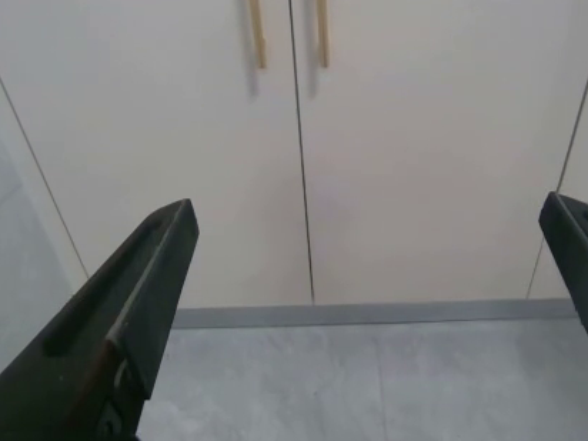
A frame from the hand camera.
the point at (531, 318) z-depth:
959 millimeters.
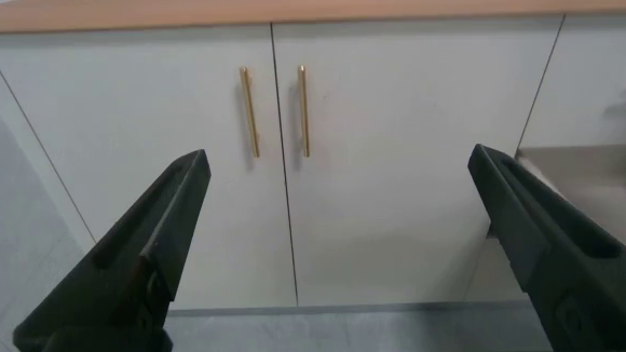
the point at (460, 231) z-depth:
729 millimeters.
